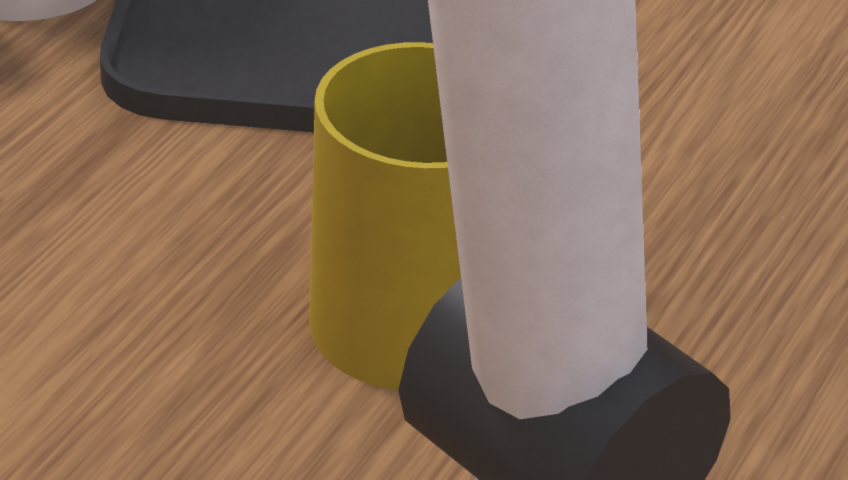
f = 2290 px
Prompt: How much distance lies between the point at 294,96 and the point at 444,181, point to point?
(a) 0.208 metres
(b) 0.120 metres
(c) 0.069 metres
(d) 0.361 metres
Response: a

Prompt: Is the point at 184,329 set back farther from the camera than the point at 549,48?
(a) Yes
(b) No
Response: a

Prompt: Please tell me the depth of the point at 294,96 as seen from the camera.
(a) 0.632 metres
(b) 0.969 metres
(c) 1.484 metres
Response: b

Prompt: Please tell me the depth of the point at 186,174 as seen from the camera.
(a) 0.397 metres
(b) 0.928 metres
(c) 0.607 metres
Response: b

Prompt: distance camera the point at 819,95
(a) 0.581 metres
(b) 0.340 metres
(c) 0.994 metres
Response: c

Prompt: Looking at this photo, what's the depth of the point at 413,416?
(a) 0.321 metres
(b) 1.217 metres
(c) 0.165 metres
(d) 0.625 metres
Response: d

